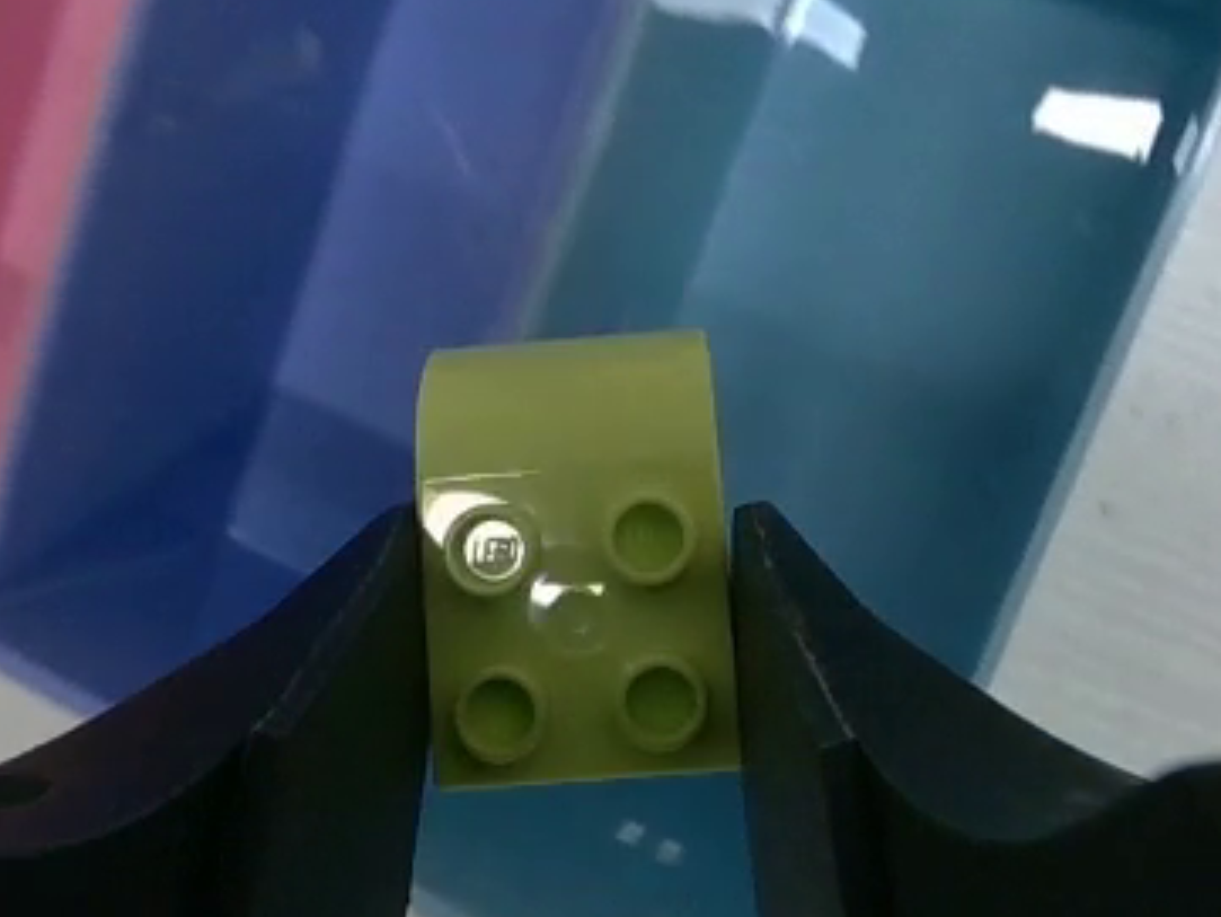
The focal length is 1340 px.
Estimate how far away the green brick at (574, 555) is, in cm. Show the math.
Actual span ≈ 4.5 cm
Edges: (561, 343), (588, 775)
Span in pixels = √((588 − 561)² + (775 − 343)²) = 433 px
Distance = focal length × actual span ÷ span in pixels = 1340 × 4.5 ÷ 433 = 13.9 cm
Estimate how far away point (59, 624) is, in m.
0.214
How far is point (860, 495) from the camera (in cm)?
23.3
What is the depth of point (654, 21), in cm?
17.9
